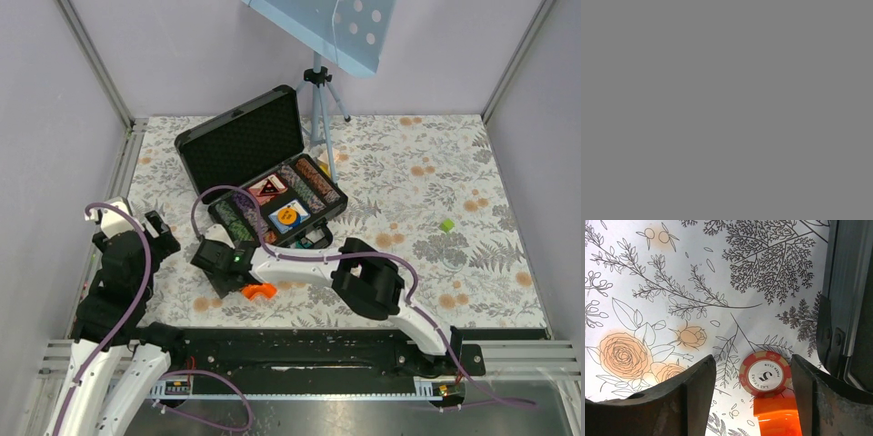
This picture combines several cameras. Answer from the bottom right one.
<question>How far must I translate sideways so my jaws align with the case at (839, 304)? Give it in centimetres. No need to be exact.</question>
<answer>My estimate is 4cm to the right.</answer>
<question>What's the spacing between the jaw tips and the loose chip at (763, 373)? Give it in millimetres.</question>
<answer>16mm, roughly.</answer>
